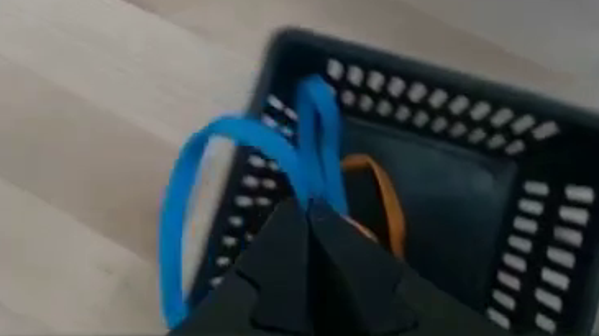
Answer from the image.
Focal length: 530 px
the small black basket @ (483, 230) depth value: 21.1 centimeters
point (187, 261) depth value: 21.8 centimeters
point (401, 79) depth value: 17.0 centimeters
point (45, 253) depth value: 22.1 centimeters
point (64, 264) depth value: 22.1 centimeters
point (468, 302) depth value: 21.1 centimeters
